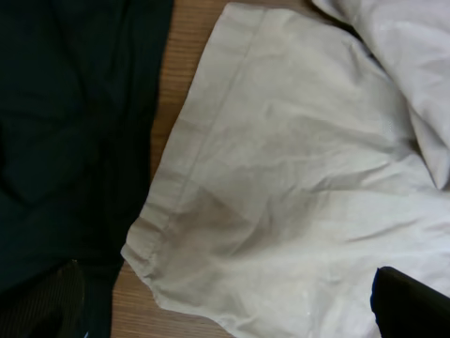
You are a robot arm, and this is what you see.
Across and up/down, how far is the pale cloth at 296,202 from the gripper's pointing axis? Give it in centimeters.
right 5.7 cm / down 6.6 cm
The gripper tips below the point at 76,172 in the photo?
yes
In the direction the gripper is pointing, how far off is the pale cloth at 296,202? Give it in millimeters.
150 mm
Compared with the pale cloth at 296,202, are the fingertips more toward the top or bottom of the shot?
bottom
